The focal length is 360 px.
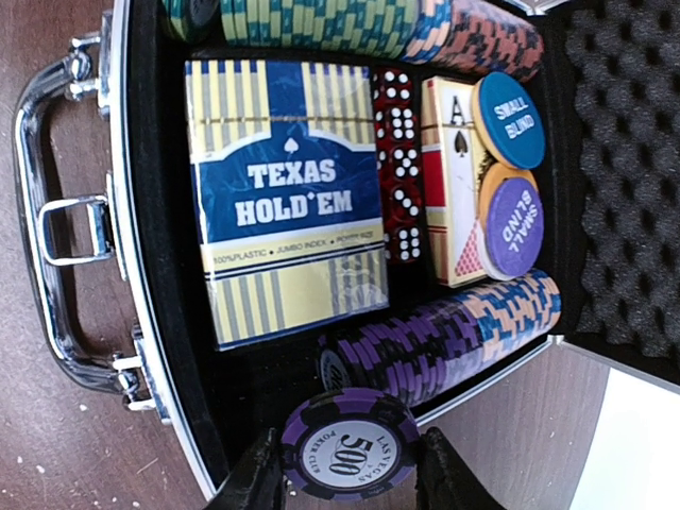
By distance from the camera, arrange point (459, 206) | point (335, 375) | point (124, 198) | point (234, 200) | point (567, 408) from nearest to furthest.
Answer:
point (124, 198) < point (234, 200) < point (335, 375) < point (459, 206) < point (567, 408)

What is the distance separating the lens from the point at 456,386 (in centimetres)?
15.5

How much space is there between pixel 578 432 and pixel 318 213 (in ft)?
1.48

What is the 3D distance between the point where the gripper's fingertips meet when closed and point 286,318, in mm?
46

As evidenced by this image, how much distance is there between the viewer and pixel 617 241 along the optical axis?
0.528 ft

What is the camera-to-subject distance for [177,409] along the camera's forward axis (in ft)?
0.30

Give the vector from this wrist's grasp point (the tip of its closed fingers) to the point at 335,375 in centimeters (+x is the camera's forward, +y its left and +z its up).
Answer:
(3.5, 0.5, 1.0)

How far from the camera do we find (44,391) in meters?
0.10

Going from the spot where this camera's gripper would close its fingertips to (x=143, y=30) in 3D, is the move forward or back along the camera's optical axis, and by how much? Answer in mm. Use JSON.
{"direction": "back", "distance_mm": 20}

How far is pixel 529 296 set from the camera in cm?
16.3

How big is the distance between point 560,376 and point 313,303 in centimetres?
28.5

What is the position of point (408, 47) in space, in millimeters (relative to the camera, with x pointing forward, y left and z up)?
(124, -25, 80)

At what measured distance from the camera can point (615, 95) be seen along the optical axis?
14.1 cm

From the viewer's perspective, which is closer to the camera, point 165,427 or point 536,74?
point 165,427

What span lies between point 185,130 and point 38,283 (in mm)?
70

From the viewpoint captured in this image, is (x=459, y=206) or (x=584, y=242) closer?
(x=459, y=206)

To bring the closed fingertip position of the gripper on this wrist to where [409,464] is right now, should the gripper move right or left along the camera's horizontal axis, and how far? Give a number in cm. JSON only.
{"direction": "right", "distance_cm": 1.7}

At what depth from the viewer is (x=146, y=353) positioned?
0.09 m

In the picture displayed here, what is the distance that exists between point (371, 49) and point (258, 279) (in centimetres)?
9.2

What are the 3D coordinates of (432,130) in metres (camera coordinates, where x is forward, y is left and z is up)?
(0.143, -0.037, 0.052)

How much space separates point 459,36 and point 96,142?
5.60 inches

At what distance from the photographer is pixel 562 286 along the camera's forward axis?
180 mm

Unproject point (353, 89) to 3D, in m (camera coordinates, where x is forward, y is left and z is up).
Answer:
(0.119, -0.003, 0.058)

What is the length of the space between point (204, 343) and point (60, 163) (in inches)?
3.17

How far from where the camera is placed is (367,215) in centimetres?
12.6

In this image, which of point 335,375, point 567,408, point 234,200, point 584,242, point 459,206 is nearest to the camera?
point 234,200

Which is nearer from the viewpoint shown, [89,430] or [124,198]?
[124,198]
